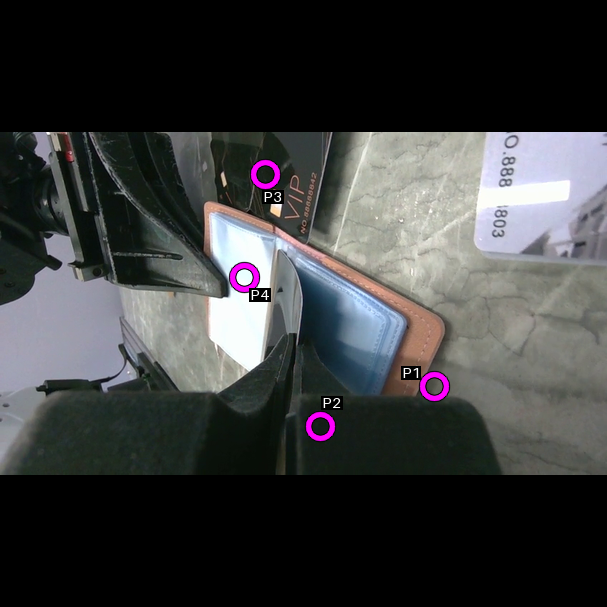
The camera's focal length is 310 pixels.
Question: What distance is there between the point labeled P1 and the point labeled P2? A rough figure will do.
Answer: 4 inches

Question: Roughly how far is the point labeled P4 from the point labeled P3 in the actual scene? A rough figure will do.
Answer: 2 inches

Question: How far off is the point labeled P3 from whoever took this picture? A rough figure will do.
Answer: 6 inches

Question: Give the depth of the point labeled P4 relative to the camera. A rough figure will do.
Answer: 7 inches

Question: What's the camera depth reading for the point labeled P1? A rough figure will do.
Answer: 4 inches

